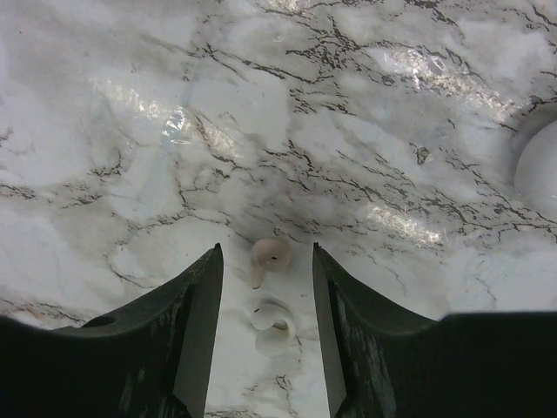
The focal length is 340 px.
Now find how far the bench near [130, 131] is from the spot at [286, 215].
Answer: Approx. 3.1 inches
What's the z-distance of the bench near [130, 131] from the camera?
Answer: Approx. 5.8 inches
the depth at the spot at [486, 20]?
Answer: Approx. 4.6 inches
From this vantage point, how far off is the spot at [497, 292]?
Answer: Approx. 6.3 inches
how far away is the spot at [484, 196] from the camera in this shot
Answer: Approx. 5.6 inches
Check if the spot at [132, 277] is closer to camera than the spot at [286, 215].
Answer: Nope
